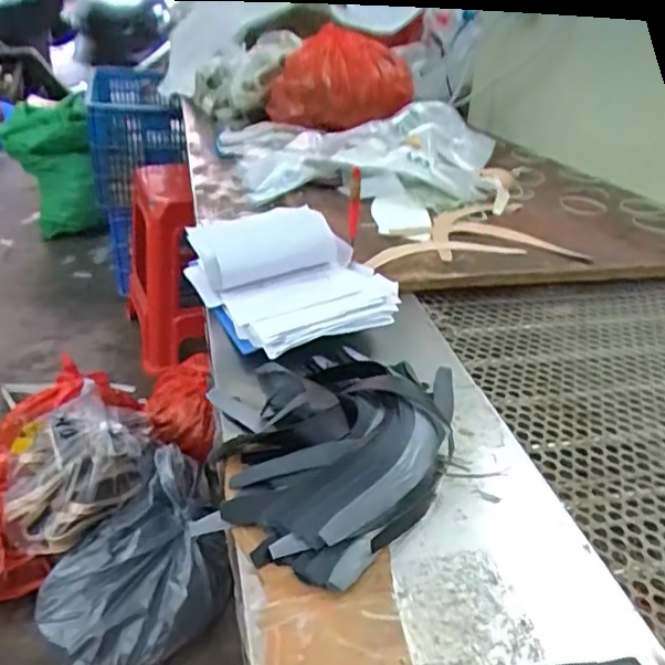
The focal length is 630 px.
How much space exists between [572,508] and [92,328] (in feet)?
5.856

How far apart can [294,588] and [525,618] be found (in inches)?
5.44

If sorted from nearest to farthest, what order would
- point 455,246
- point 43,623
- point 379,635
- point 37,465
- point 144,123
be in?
1. point 379,635
2. point 455,246
3. point 43,623
4. point 37,465
5. point 144,123

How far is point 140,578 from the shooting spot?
1079 millimetres

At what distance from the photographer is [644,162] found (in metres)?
1.157

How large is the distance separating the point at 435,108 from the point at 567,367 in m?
0.657

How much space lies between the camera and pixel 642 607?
413 millimetres

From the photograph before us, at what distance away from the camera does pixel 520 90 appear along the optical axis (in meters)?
1.168

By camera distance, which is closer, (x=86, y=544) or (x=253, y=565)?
(x=253, y=565)

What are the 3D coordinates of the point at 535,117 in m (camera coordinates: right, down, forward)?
(0.379, -0.402, 1.186)

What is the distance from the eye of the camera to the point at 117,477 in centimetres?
116.2

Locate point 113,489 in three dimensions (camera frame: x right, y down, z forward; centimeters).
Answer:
(-39.8, 28.6, 115.2)

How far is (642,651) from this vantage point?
362mm

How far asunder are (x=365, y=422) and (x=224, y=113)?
1.038m

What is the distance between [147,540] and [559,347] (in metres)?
0.793

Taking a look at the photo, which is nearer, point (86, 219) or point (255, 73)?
point (255, 73)

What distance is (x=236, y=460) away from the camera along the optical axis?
0.477 metres

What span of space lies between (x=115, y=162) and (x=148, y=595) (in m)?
1.460

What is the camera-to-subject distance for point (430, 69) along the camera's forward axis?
132.2 centimetres

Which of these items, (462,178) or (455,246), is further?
(462,178)

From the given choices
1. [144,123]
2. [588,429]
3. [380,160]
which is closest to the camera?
[588,429]

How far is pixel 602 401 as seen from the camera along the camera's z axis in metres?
0.602

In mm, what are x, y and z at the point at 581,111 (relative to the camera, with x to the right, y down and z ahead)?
(452, -402, 1150)
